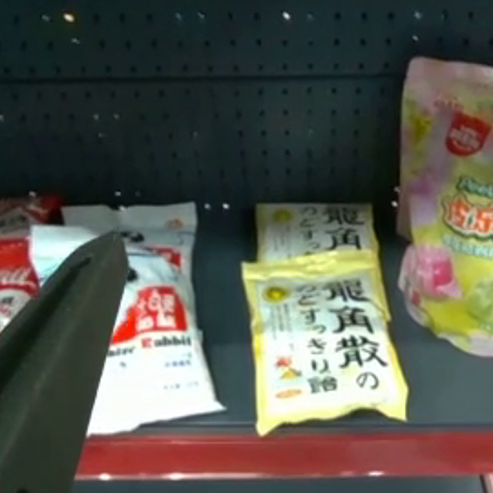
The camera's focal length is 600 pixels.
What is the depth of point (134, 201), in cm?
66.7
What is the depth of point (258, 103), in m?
0.590
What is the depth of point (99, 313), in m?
0.112
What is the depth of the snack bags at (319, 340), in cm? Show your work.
True size ≈ 11.7 cm
Edges: (255, 347), (386, 333)
Size in pixels = √((386 − 255)² + (347 − 333)²) = 132 px
Distance from the camera = focal length × true size ÷ size in pixels = 600 × 11.7 ÷ 132 = 53.2 cm
